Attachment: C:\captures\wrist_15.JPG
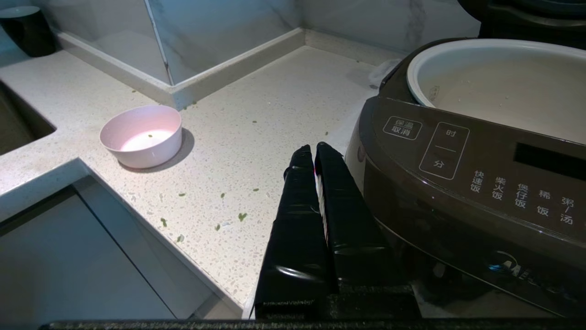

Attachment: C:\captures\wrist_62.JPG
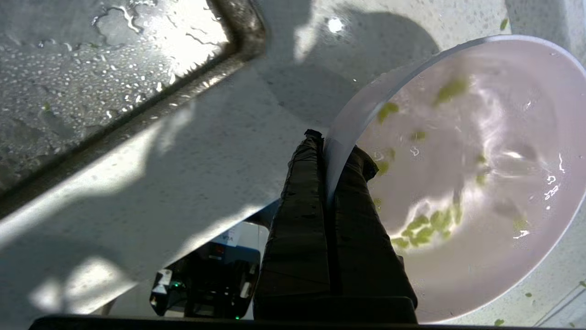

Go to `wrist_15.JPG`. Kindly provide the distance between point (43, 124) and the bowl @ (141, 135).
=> roughly 0.244 m
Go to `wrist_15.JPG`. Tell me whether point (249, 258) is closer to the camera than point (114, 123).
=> yes
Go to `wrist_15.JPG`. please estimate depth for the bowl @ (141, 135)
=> roughly 0.510 m
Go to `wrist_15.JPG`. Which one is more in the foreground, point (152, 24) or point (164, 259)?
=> point (152, 24)
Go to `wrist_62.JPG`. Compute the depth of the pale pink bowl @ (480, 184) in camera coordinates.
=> roughly 0.173 m
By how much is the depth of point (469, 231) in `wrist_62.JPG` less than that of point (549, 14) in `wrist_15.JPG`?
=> 0.158 m
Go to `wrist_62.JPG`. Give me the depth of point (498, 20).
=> roughly 0.234 m
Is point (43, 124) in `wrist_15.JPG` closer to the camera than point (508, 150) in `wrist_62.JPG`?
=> no
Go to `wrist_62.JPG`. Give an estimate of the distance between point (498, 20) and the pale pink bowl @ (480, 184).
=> roughly 0.150 m
